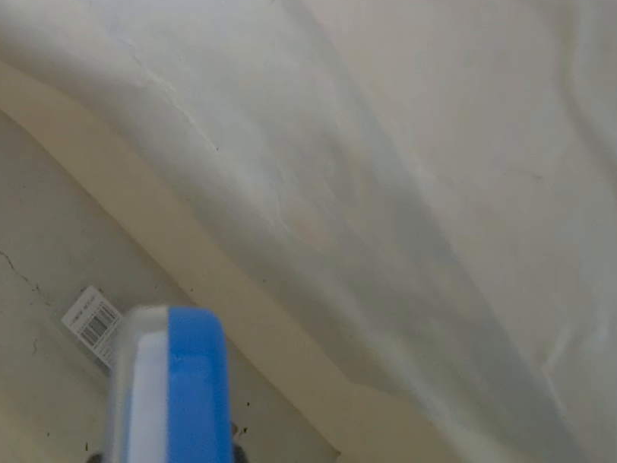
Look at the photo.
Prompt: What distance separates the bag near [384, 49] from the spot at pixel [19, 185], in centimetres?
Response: approx. 22.4 cm

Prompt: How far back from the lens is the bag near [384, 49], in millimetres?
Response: approx. 121 mm

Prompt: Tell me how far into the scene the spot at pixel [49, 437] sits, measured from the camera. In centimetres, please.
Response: approx. 24.6 cm

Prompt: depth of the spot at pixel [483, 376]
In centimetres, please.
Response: approx. 17.2 cm

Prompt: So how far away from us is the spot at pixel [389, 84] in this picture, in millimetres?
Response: approx. 126 mm

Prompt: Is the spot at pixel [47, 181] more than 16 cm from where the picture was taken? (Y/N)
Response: Y

